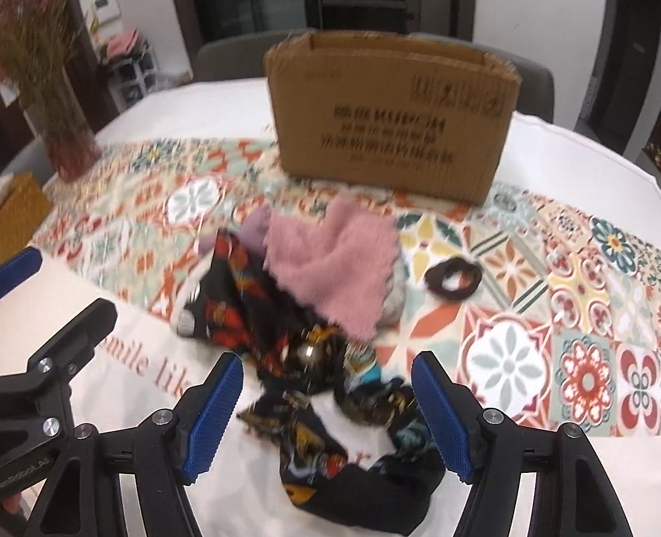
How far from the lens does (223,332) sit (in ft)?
0.623

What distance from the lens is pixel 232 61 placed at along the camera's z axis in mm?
613

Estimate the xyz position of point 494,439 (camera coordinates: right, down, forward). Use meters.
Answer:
(0.044, 0.045, 0.062)

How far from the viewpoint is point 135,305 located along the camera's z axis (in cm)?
25.2

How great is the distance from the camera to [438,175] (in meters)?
0.279

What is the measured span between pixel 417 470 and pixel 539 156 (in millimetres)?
470

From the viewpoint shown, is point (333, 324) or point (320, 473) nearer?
point (320, 473)

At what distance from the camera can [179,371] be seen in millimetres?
213

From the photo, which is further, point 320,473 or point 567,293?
point 567,293

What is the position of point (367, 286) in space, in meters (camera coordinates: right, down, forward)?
(0.026, 0.013, 0.214)

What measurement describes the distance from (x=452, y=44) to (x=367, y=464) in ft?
1.424

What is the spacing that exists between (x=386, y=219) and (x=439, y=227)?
7.3cm

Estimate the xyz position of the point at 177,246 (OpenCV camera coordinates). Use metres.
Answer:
(-0.166, -0.024, 0.294)

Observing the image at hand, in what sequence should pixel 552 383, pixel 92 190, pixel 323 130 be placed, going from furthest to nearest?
pixel 92 190, pixel 323 130, pixel 552 383

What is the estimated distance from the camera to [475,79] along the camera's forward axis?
188mm

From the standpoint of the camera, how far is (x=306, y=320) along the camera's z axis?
0.668 feet

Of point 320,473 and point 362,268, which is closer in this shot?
point 320,473

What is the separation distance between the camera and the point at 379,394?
0.164 metres

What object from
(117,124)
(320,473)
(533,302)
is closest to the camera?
(320,473)

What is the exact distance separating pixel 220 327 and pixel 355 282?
10.1 cm

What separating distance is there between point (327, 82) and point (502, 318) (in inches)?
10.07

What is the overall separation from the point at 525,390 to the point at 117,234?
47.1cm

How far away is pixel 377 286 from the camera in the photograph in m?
0.212
